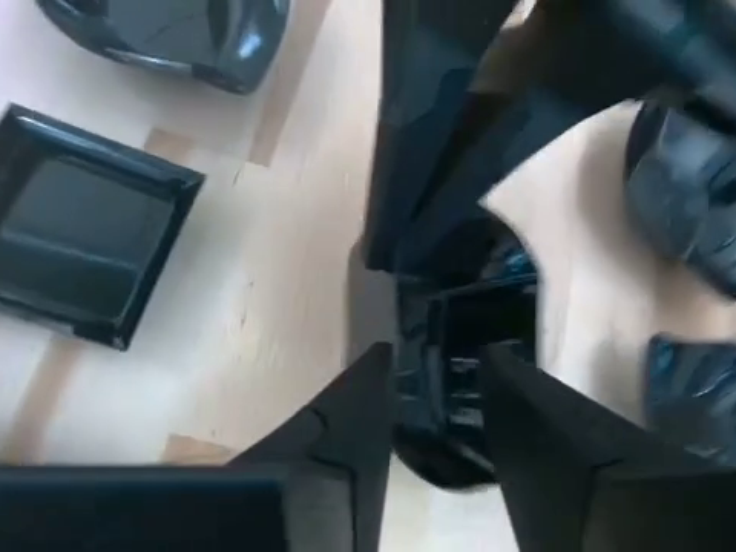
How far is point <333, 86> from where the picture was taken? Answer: 21.1 cm
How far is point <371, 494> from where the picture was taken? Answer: 7.3 cm
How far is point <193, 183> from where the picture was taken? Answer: 17.0 cm
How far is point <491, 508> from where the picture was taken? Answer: 17.8 cm
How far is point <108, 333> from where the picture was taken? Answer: 15.2 cm
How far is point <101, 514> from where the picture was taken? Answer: 3.6 cm
